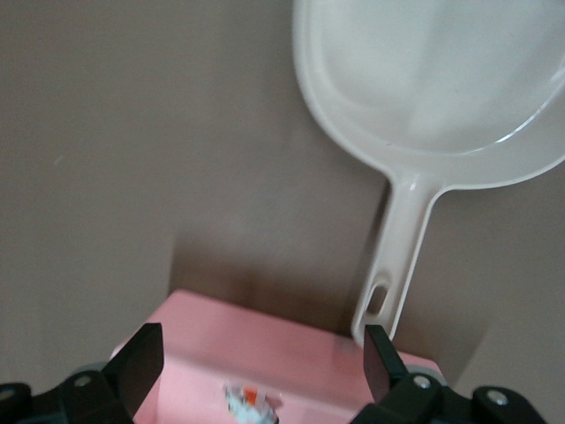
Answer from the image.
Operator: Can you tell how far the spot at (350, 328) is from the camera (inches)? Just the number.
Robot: 13.9
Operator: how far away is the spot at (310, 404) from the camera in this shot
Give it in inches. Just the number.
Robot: 10.8
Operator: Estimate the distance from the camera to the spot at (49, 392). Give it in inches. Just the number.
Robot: 4.3
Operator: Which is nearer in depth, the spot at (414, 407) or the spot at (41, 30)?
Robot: spot at (414, 407)
